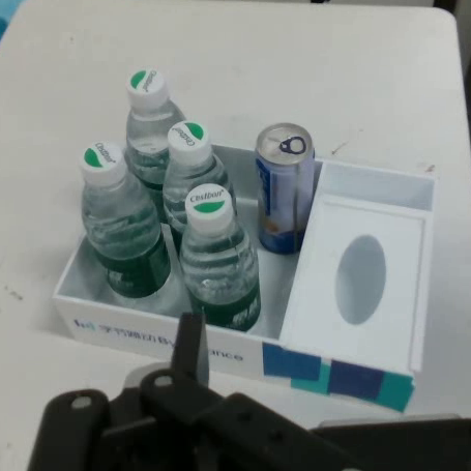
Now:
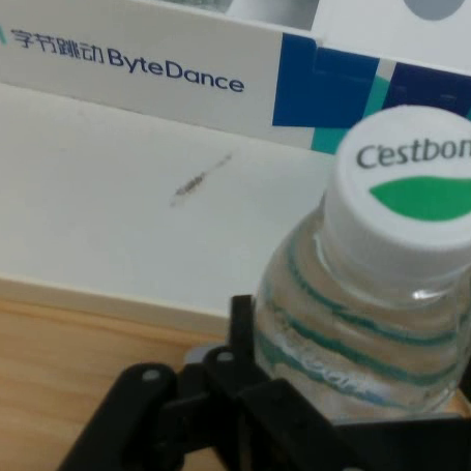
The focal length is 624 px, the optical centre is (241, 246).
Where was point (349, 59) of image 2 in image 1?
[303, 355]
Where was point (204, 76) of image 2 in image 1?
[218, 352]
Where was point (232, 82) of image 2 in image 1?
[235, 356]
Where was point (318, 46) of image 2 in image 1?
[283, 348]
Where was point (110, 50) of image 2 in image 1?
[160, 337]
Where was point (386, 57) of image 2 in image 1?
[325, 356]
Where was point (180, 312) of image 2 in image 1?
out of view
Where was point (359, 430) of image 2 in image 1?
on the gripper
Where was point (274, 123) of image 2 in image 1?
[265, 374]
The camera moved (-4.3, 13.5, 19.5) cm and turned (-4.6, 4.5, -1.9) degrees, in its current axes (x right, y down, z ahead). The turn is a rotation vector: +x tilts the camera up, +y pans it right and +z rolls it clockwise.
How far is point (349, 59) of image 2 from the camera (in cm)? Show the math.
In image 1: (303, 355)
Lens distortion: small
Corrected for the turn = (303, 355) rotated by (4.6, -4.5, 1.9) degrees = (251, 305)
Shift in y = 305 - 59 = 246 px
Pixels from centre = 305 - 246 = 59 px
Depth = (focal length * move down - pixels from centre * move ahead) / shift = (624 * 13.5 - 59 * 19.5) / 246 = (8424 - 1150.5) / 246 = 7273.5 / 246 = 29.6 cm
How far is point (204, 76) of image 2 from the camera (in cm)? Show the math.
In image 1: (218, 352)
Lens distortion: small
Corrected for the turn = (218, 352) rotated by (4.6, -4.5, 1.9) degrees = (166, 300)
Shift in y = 300 - 76 = 224 px
Pixels from centre = 300 - 246 = 54 px
Depth = (focal length * move down - pixels from centre * move ahead) / shift = (624 * 13.5 - 54 * 19.5) / 224 = (8424 - 1053) / 224 = 7371 / 224 = 32.9 cm
